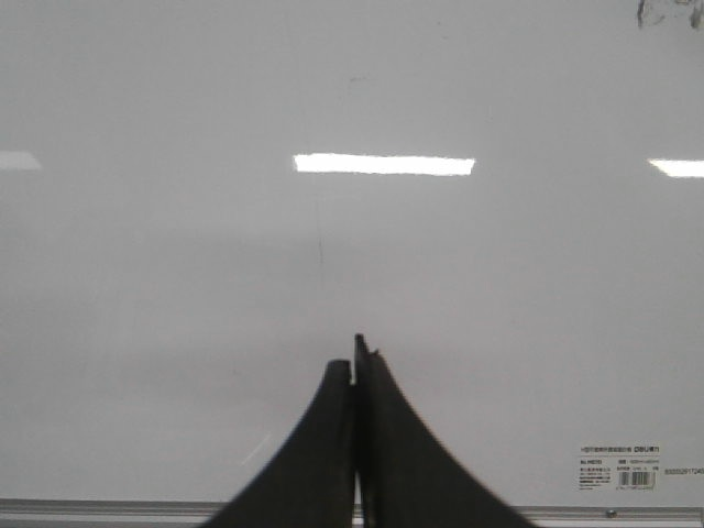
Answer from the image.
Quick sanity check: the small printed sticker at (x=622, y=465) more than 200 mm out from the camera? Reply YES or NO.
YES
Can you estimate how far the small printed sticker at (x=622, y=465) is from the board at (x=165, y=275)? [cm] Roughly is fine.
29 cm
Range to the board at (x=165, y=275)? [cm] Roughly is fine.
31 cm
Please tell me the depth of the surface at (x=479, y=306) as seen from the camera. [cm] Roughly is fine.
32 cm
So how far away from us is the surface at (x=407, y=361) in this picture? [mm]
319 mm
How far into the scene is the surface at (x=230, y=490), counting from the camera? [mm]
326 mm
